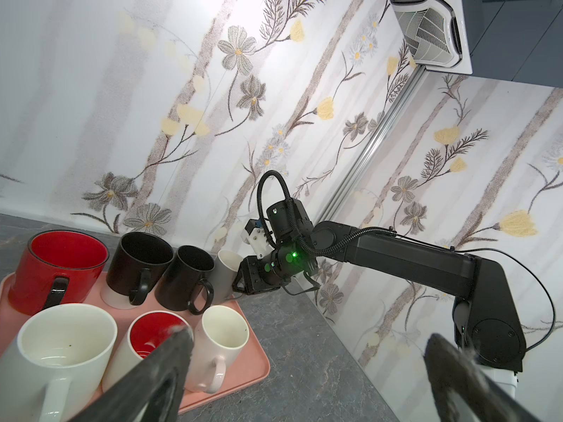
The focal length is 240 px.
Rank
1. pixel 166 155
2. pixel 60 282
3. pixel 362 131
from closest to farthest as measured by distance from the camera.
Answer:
pixel 60 282, pixel 166 155, pixel 362 131

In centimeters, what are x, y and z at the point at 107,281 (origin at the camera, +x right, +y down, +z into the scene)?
(-28.8, 11.1, 43.3)

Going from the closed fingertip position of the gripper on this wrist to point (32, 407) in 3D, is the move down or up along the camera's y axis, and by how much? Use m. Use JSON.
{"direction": "down", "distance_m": 0.122}

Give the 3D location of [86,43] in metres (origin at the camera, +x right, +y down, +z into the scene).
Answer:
(-0.355, -0.288, 0.475)

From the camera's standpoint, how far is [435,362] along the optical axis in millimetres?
80

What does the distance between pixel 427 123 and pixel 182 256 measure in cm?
90.2

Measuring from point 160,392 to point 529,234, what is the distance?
0.836m

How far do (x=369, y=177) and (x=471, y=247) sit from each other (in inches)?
16.65

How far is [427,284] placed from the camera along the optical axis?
1.094 feet

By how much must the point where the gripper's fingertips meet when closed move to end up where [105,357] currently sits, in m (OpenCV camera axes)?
(-0.203, 0.101, 0.192)

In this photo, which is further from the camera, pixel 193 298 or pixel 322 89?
pixel 322 89

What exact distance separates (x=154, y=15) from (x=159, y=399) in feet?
2.061

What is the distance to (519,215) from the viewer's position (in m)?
0.573

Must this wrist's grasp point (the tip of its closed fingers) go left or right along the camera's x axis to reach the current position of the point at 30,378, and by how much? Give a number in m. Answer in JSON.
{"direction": "left", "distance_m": 0.239}

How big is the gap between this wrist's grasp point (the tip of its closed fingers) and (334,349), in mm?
697

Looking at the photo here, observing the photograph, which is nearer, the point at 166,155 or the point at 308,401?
the point at 308,401

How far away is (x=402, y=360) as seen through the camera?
683 mm

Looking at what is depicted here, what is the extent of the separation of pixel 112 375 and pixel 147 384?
0.331 metres

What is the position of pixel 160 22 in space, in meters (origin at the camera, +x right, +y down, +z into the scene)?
(-0.243, -0.359, 0.507)

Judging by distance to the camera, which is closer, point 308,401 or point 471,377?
point 471,377

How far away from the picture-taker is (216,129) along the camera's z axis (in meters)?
0.658

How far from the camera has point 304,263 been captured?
409 mm

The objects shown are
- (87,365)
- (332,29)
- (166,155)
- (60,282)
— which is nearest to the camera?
(87,365)

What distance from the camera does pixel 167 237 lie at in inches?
28.35

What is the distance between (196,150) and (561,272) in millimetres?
957

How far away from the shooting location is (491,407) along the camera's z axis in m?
0.056

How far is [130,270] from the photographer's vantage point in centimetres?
41.6
